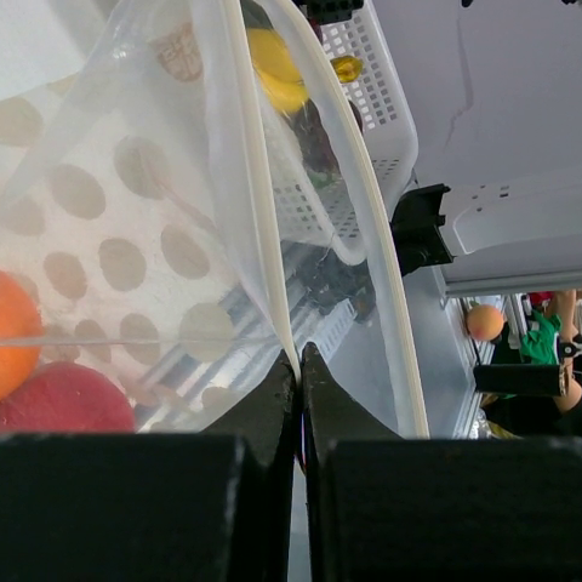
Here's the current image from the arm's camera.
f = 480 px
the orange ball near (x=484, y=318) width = 8 centimetres
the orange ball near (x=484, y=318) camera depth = 99 centimetres
